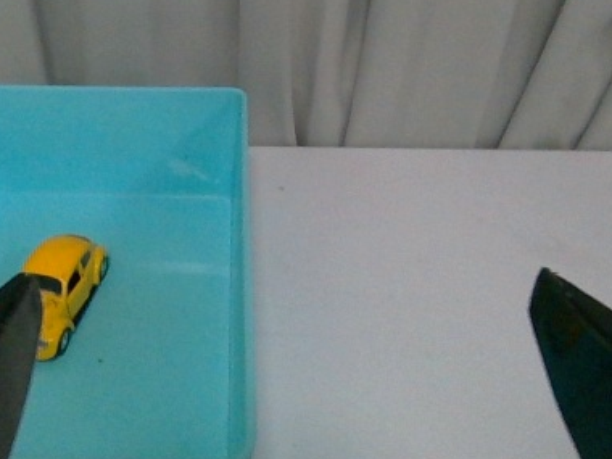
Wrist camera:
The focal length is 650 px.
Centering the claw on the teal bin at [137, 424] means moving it 5.2 cm left and 23.8 cm down.
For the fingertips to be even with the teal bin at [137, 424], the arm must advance 14.9 cm.
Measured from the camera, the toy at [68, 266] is 38.6 cm away.
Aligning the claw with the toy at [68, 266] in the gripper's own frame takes 9.8 cm left and 18.8 cm down.
